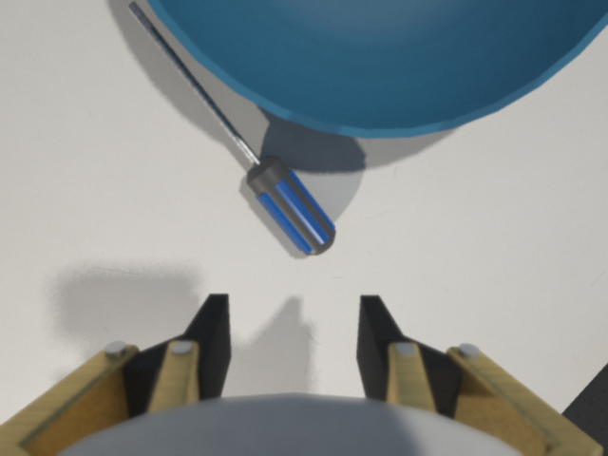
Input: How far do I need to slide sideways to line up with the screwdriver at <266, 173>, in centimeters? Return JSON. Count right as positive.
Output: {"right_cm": -1.1}
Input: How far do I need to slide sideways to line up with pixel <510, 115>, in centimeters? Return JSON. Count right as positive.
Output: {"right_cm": 9.4}
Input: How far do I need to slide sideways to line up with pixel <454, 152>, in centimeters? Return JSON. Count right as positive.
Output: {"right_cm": 7.1}
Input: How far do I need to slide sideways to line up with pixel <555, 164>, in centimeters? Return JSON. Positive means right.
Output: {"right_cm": 11.9}
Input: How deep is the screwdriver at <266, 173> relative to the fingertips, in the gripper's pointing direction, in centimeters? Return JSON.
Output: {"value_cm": 4.2}
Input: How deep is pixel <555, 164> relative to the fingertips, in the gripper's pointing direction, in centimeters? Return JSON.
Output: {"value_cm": 6.4}
